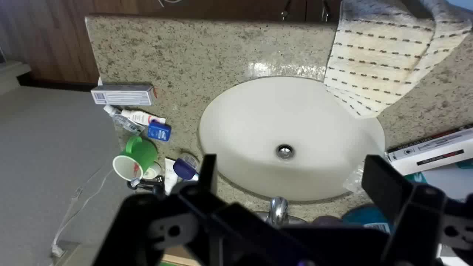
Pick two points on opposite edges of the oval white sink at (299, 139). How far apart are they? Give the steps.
Physical size ≈ 41.4 cm
Endpoints: (198, 125), (384, 152)
Apparent size = √((384 − 198)² + (152 − 125)²) = 188 px
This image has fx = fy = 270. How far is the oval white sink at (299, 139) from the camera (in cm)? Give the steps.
Depth = focal length × physical size ÷ apparent size = 270 × 41.4 ÷ 188 = 59.5 cm
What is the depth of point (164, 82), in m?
0.588
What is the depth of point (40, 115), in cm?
155.5
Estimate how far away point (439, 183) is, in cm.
48.5
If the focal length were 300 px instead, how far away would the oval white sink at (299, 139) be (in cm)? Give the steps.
Depth = focal length × physical size ÷ apparent size = 300 × 41.4 ÷ 188 = 66.1 cm
